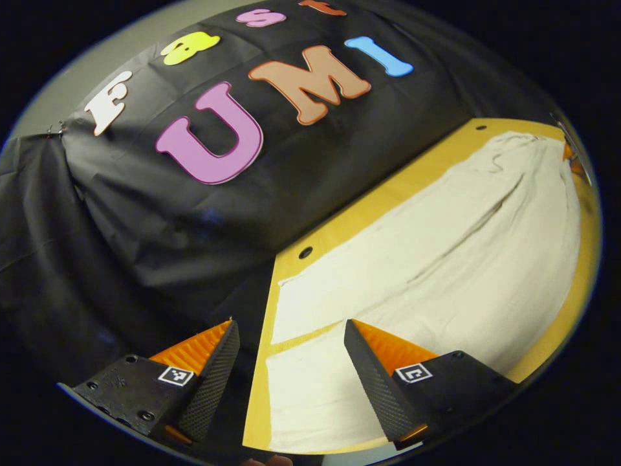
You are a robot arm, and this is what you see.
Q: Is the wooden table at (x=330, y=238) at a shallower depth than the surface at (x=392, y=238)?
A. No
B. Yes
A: A. No
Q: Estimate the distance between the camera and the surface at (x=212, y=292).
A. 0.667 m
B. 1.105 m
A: A. 0.667 m
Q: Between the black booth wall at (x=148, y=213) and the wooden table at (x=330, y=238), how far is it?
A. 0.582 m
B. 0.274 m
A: A. 0.582 m
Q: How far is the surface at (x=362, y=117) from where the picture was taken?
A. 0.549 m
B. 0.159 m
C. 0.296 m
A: A. 0.549 m
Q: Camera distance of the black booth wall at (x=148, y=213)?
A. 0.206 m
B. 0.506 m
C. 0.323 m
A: B. 0.506 m
